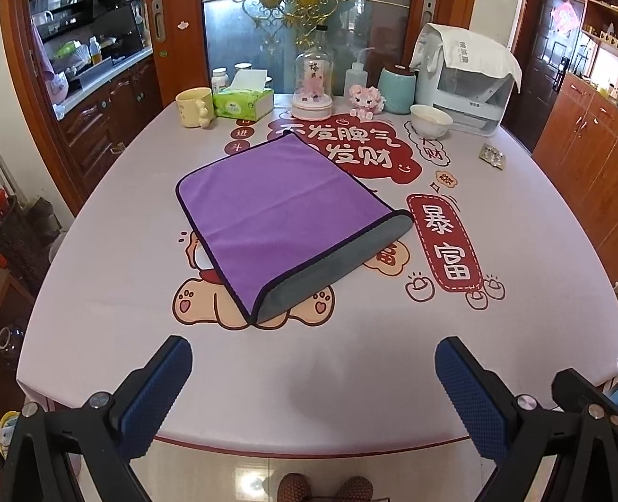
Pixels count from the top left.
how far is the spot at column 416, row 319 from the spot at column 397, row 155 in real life A string stretched from the spot at column 397, row 155 to the spot at column 416, row 319 would measure 392 mm.
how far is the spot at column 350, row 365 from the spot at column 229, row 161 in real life A string stretched from the spot at column 229, row 161 to the spot at column 350, row 365 would measure 437 mm.
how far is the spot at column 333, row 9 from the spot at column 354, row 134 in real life A string stretched from the spot at column 354, row 134 to the spot at column 333, row 9 would measure 423 mm.
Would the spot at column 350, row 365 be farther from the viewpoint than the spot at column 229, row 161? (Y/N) N.
